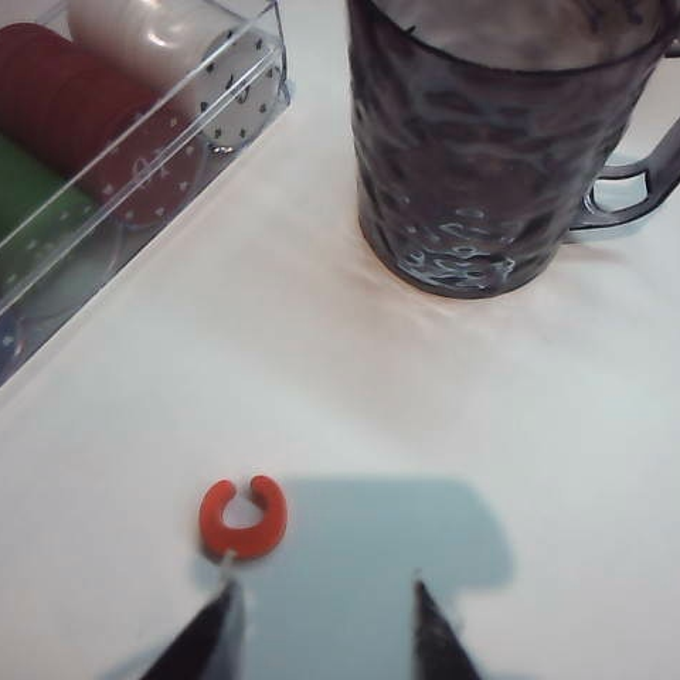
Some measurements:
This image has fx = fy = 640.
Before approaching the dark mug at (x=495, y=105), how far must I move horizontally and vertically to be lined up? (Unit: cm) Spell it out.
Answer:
three centimetres to the right and five centimetres up
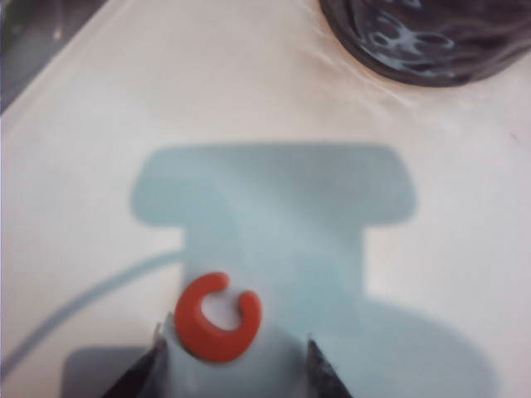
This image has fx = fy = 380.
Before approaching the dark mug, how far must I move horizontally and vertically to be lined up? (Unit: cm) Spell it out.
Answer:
five centimetres to the right and seven centimetres up
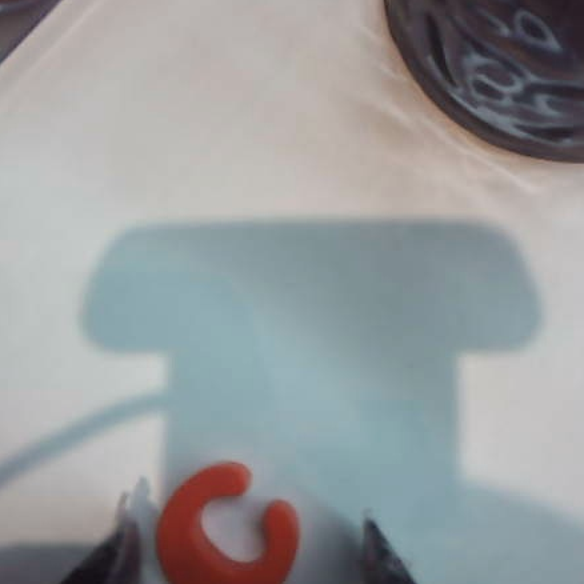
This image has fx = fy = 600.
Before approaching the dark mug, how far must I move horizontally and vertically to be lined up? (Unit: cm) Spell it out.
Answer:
five centimetres to the right and six centimetres up
